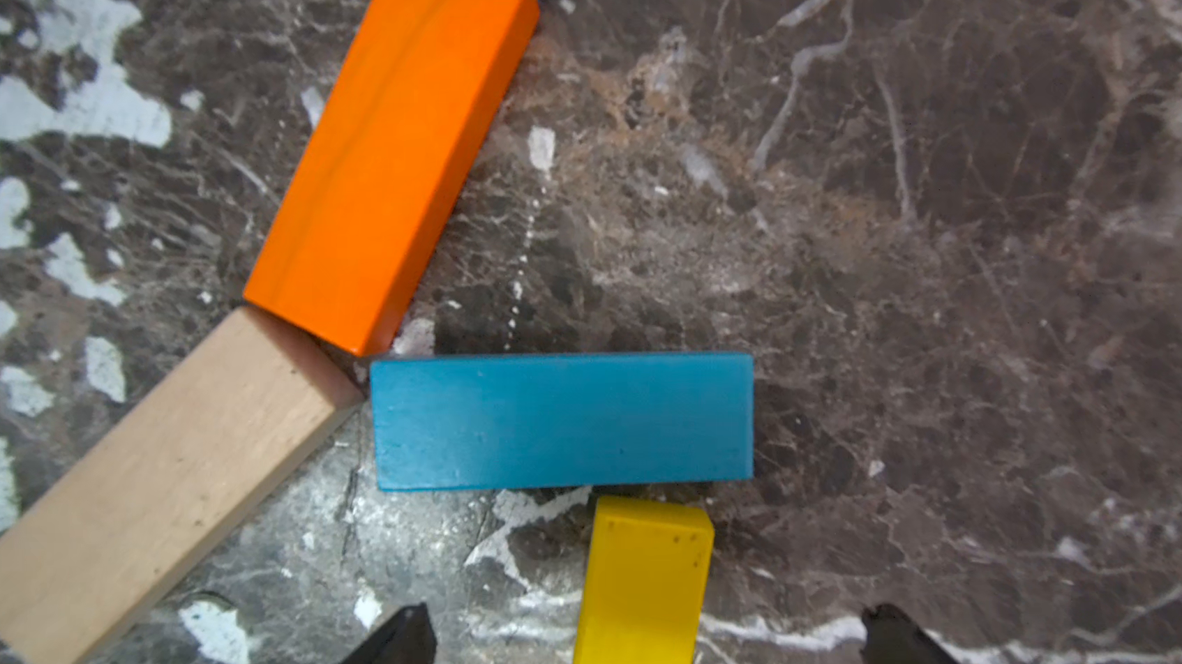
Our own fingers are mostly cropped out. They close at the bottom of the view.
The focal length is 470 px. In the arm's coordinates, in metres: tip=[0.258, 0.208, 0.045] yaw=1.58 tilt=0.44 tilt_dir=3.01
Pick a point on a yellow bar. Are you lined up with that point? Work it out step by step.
Yellow bar: at (635, 636)
Spot straight below the gripper: (642, 584)
Error right in the picture ≈ -0.001 m
Error up in the picture ≈ -0.012 m
Picture right, in the arm's axes = (cos(yaw), sin(yaw)) = (cos(1.58), sin(1.58)) = (-0.009, 1.000)
Picture up, in the arm's axes = (-sin(yaw), cos(yaw)) = (-1.000, -0.009)
Move = error right × picture right + error up × picture up = -0.001 × (-0.009, 1.000) + (-0.012) × (-1.000, -0.009) = (0.012, -0.001) m
Goal = tip + move = (0.258, 0.208) + (0.012, -0.001) = (0.270, 0.207) m
Length of the move = √(0.012² + (-0.001)²) = 0.012 m
Lined up (within 0.02 m)? 0.012 < 0.02, so yes
